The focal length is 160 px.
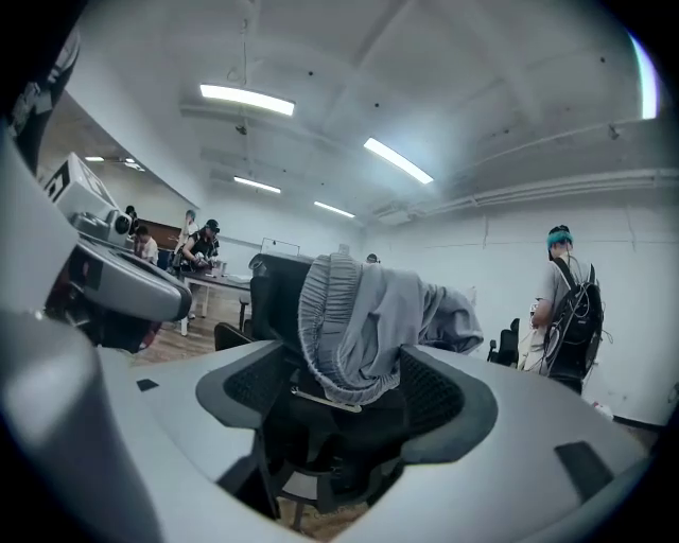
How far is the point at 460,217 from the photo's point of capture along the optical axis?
2776mm

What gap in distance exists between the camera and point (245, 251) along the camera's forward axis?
4.73m

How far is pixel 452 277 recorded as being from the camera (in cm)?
280.9

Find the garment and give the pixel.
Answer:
[371, 317]

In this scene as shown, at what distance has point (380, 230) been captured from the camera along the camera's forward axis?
5229mm

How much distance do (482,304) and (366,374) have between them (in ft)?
10.60

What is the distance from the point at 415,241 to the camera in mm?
3839

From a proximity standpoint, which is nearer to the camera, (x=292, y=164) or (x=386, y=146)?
(x=386, y=146)

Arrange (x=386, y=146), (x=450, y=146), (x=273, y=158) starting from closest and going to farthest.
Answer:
1. (x=386, y=146)
2. (x=450, y=146)
3. (x=273, y=158)

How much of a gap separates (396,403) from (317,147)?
3.90 meters

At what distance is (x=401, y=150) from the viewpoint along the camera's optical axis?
256.2cm

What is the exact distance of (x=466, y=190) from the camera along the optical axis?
245.0cm

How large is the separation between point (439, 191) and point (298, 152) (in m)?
3.25

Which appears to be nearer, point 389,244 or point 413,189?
point 413,189

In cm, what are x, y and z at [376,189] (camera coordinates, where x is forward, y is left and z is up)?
(396.5, -92.6, 211.2)

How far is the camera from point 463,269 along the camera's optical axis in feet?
8.65

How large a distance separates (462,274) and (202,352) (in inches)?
163.72

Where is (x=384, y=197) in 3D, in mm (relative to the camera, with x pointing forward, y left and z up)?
(4237, -1223, 2004)
